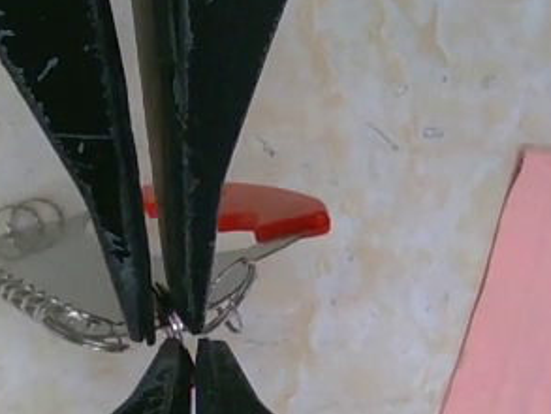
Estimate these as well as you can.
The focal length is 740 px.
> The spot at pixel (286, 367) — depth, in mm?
Roughly 329 millimeters from the viewpoint.
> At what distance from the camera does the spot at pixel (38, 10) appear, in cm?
Around 9.0 centimeters.
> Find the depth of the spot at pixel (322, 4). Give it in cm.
Its depth is about 32.0 centimeters.
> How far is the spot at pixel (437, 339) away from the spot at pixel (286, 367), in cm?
About 7.8 centimeters apart.
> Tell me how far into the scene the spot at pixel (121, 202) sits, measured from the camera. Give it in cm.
I'd say 11.7 centimeters.
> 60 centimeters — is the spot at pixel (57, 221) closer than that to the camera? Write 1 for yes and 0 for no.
1
